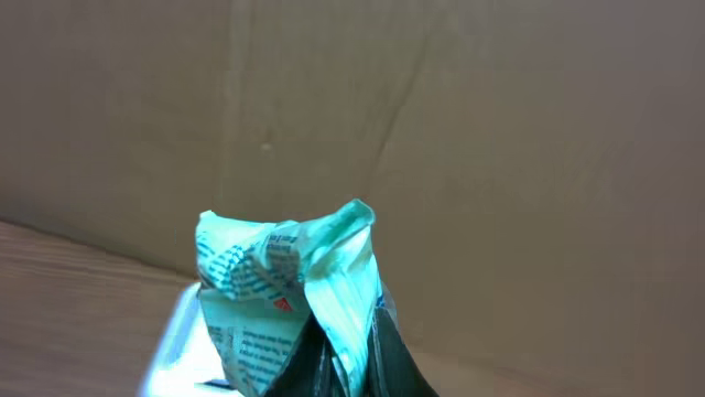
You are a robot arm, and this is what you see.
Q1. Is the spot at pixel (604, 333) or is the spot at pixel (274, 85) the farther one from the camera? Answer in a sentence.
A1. The more distant is the spot at pixel (604, 333).

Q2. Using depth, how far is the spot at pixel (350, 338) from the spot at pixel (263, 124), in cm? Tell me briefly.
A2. Approximately 26.8 cm.

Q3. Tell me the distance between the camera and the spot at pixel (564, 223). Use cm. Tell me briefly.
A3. 33.7 cm from the camera.

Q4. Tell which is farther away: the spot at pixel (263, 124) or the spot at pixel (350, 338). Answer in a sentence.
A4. I'd go with the spot at pixel (263, 124).

